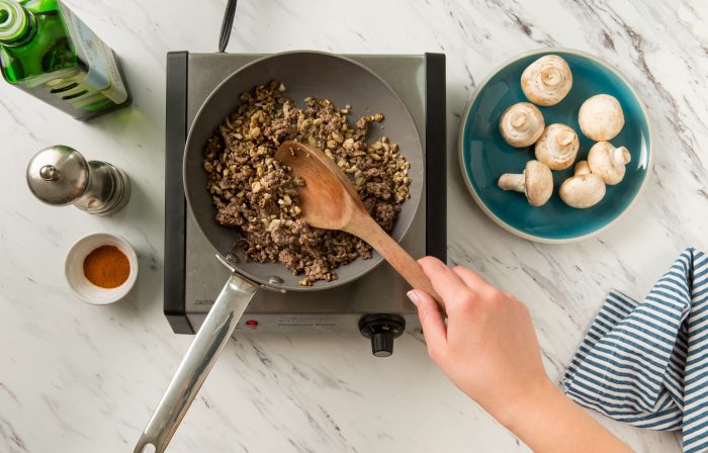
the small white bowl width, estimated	7.6 centimetres.
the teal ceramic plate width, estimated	21.1 centimetres.
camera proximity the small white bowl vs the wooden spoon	The wooden spoon.
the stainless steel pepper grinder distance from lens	80.4 centimetres.
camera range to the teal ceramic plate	89.6 centimetres.
